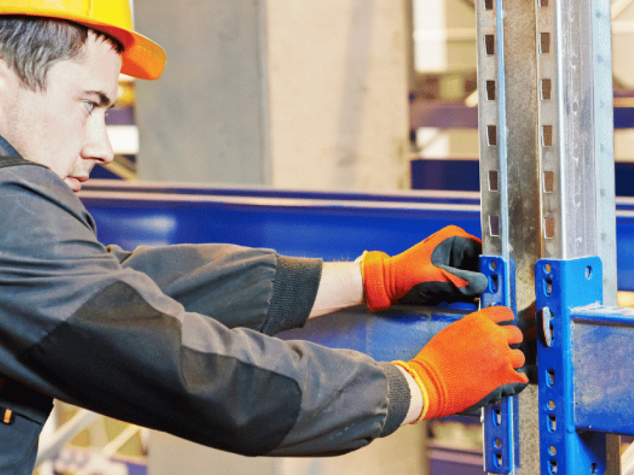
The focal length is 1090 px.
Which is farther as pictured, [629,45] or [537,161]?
[629,45]

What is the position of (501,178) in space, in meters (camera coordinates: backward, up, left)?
(-1.96, 0.11, -0.33)

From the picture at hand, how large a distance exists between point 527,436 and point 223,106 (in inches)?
115

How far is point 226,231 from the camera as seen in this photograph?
10.1ft

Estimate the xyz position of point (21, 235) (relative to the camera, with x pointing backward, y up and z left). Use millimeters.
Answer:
(-1626, 4, 439)

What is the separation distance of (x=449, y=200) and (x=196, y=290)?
38.0 inches

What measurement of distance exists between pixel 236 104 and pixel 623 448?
4389 millimetres

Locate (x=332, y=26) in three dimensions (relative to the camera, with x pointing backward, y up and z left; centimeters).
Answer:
(-487, 95, -7)

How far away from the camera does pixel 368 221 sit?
275 centimetres

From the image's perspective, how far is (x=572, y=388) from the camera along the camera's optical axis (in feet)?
6.29

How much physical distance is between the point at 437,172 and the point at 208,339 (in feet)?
14.1

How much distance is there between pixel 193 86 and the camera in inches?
186

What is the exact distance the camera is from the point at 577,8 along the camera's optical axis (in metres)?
1.88

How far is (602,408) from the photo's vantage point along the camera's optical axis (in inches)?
74.1

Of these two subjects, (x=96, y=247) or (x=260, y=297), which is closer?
(x=96, y=247)

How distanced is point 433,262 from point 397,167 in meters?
3.21

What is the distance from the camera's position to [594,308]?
6.26 ft

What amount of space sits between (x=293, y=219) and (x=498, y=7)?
3.74 ft

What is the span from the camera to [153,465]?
5106mm

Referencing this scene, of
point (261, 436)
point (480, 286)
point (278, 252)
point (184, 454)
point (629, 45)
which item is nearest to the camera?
point (261, 436)

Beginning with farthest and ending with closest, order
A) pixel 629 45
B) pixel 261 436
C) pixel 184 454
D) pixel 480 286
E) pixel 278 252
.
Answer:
pixel 629 45 > pixel 184 454 > pixel 278 252 > pixel 480 286 > pixel 261 436

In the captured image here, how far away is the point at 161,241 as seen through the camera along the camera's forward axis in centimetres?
324

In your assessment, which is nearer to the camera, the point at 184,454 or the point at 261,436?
the point at 261,436
